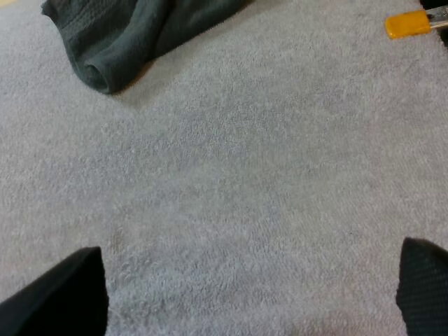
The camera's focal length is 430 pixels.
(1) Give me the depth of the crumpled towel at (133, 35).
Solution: About 46.5 cm
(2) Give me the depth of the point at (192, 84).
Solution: About 43.8 cm
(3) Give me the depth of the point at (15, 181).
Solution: About 42.6 cm
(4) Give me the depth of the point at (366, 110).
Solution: About 35.0 cm
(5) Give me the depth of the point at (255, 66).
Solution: About 42.6 cm
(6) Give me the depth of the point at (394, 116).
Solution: About 33.9 cm
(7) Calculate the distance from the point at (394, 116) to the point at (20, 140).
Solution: About 37.5 cm
